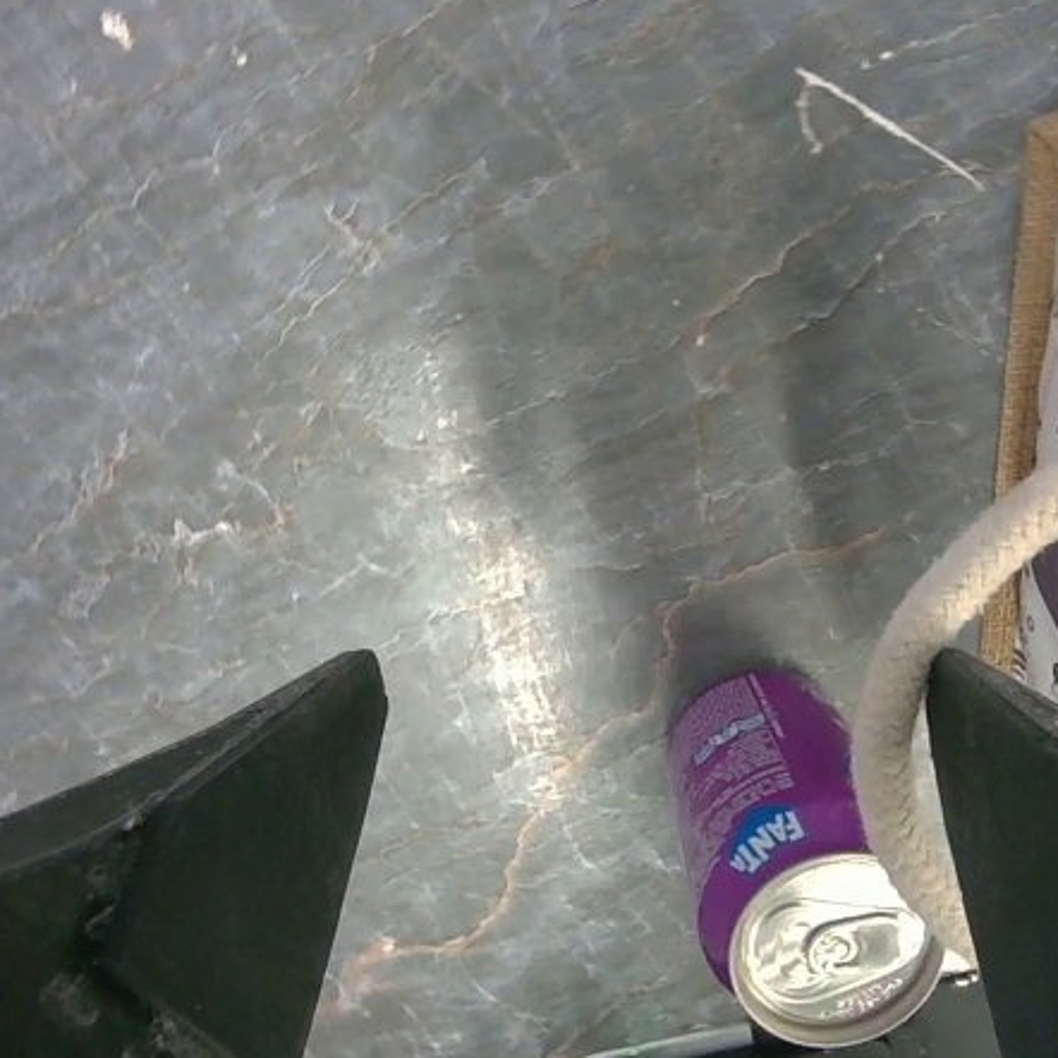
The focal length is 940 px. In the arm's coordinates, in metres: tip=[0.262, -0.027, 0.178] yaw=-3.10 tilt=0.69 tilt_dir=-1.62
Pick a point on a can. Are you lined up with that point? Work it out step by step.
Can: at (810, 937)
Spot straight below the gripper: (614, 503)
Offset right in the image ~ 0.041 m
Offset up in the image ~ -0.089 m
Image right, in the arm's axes = (cos(yaw), sin(yaw)) = (cos(-3.10), sin(-3.10)) = (-0.999, -0.042)
Image up, in the arm's axes = (-sin(yaw), cos(yaw)) = (0.042, -0.999)
Move = offset right * image right + offset up * image up = 0.041 * (-0.999, -0.042) + (-0.089) * (0.042, -0.999) = (-0.045, 0.087) m
Target = tip + move = (0.262, -0.027) + (-0.045, 0.087) = (0.217, 0.060) m
Length of the move = sqrt((-0.045)**2 + 0.087**2) = 0.098 m
Lined up (within 0.02 m)? 0.098 >= 0.02, so no
